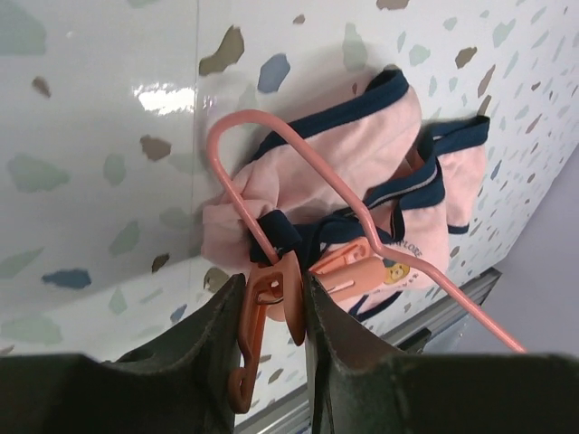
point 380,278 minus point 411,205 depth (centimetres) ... -3.4
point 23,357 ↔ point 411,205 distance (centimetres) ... 19.0
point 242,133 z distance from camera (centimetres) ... 13.8
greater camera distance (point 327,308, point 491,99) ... point 491,99
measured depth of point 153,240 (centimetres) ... 13.9
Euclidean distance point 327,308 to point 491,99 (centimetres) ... 22.6
